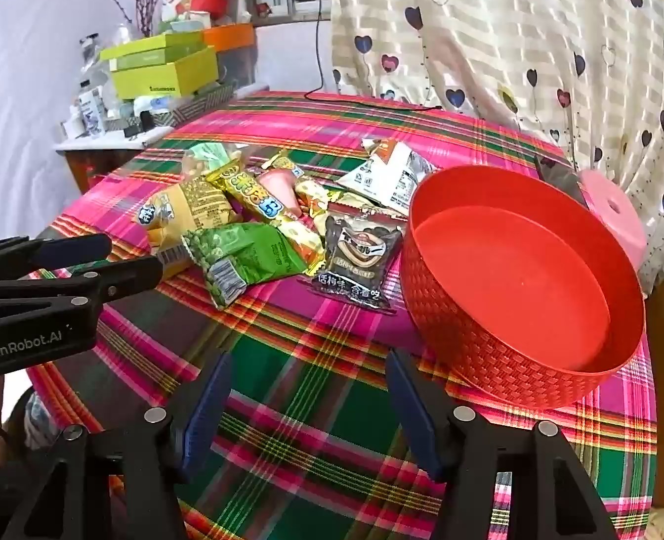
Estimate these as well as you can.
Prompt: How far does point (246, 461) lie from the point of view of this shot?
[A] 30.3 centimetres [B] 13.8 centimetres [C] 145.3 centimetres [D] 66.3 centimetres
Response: [B] 13.8 centimetres

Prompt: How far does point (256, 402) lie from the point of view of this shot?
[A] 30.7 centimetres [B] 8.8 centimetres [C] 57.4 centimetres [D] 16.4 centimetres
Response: [D] 16.4 centimetres

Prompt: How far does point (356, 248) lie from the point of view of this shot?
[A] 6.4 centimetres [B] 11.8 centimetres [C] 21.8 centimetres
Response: [C] 21.8 centimetres

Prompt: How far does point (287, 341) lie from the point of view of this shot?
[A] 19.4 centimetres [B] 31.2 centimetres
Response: [A] 19.4 centimetres

